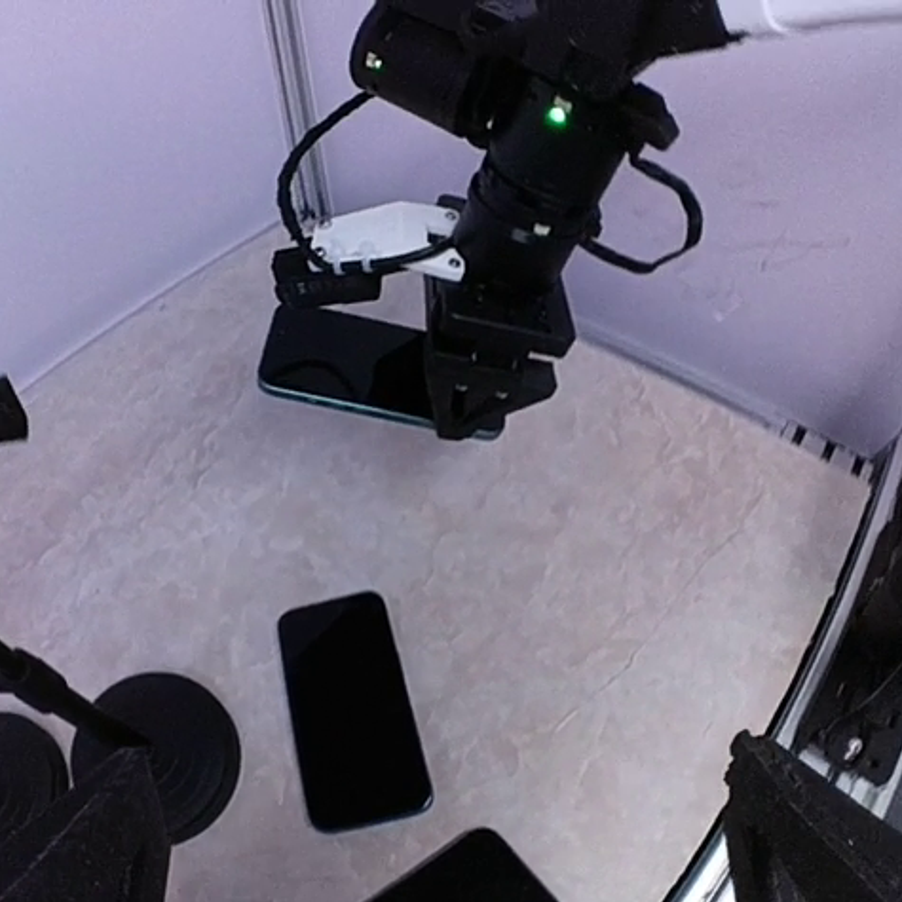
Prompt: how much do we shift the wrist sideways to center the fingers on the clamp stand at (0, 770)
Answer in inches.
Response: left: 10.9 inches

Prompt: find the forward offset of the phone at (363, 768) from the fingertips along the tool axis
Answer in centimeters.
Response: 17.5 centimeters

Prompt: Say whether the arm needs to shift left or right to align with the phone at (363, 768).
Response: left

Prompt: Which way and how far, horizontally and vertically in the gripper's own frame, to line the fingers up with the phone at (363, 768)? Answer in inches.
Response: left: 1.6 inches and down: 8.8 inches

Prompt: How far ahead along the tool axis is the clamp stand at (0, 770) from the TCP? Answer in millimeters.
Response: 151 millimeters

